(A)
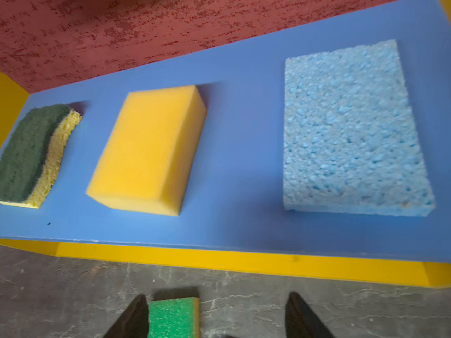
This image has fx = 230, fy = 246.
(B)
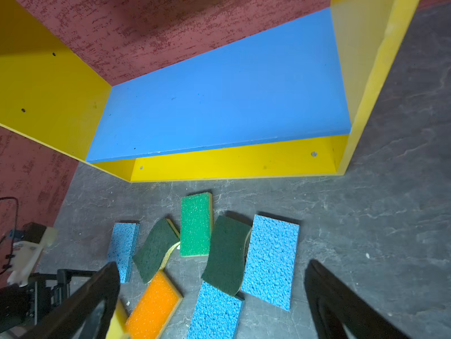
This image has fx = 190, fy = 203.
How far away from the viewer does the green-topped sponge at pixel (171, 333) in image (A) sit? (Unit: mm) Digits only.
252

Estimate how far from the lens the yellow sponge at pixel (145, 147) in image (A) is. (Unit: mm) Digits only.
176

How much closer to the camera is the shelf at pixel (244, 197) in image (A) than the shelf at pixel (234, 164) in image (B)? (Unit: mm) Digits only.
245

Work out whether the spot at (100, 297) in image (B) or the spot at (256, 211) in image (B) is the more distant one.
spot at (256, 211) in image (B)

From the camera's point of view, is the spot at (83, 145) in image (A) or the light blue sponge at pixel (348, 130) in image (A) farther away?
spot at (83, 145) in image (A)

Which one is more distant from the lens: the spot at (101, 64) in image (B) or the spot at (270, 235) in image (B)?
spot at (101, 64) in image (B)

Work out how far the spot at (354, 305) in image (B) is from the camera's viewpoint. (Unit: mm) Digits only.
71

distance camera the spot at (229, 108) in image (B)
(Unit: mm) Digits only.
297

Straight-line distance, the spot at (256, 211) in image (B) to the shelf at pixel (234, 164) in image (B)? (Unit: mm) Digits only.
102

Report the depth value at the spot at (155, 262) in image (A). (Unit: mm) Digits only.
306

